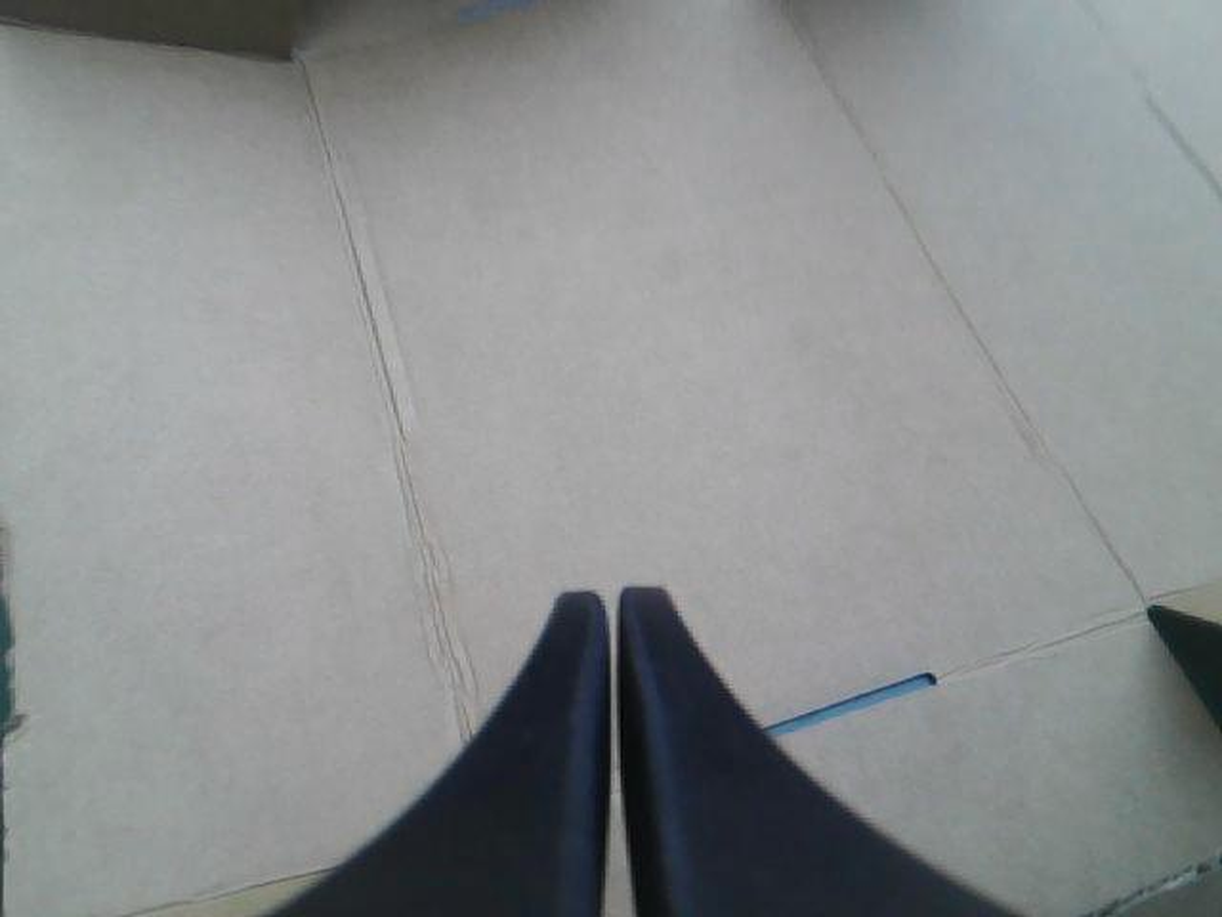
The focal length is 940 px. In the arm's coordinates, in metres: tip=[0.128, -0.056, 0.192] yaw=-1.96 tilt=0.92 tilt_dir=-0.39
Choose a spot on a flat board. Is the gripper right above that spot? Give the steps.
Flat board: at (671, 342)
Where the gripper would land: (619, 827)
Offset right in the picture ≈ 0.022 m
Offset up in the picture ≈ 0.147 m
Picture right, in the arm's axes = (cos(yaw), sin(yaw)) = (cos(-1.96), sin(-1.96)) = (-0.379, -0.925)
Picture up, in the arm's axes = (-sin(yaw), cos(yaw)) = (0.925, -0.379)
Move = offset right × picture right + offset up × picture up = 0.022 × (-0.379, -0.925) + 0.147 × (0.925, -0.379) = (0.128, -0.076) m
New position = tip + move = (0.128, -0.056) + (0.128, -0.076) = (0.256, -0.132) m
Length of the move = √(0.128² + (-0.076)²) = 0.149 m
Lined up (within 0.02 m)? 0.149 ≥ 0.02, so no
